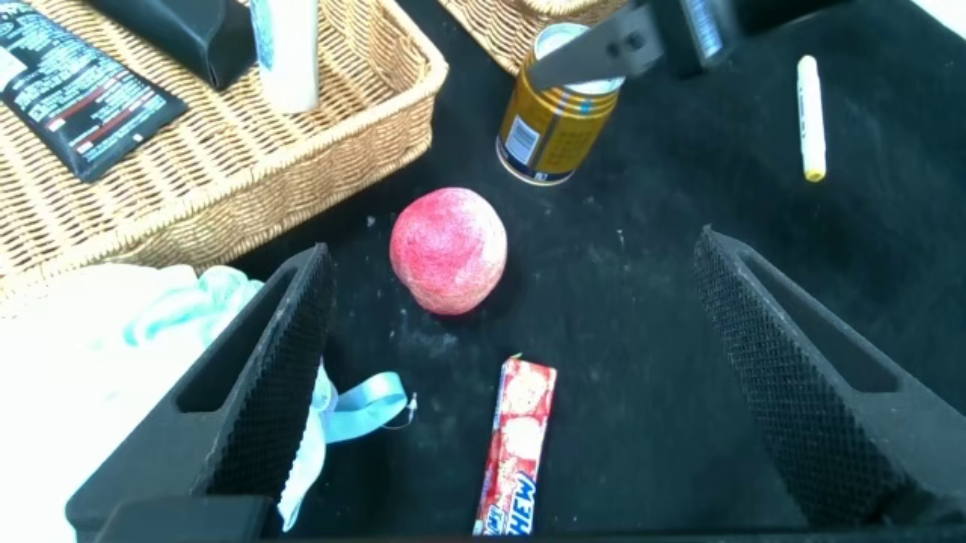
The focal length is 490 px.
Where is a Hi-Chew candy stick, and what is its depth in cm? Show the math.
Pixel: (518, 444)
Edge pixels: (491, 444), (540, 453)
Apparent size = sqrt((540 - 491)**2 + (453 - 444)**2) = 50 px
Real size ~ 2.7 cm
Distance from the camera = focal length * real size / apparent size = 490 * 2.7 / 50 = 26.5 cm
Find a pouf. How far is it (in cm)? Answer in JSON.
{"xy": [91, 315], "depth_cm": 17.8}
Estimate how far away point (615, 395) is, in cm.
30.3
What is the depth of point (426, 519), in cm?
25.4
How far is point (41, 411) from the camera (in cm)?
16.3
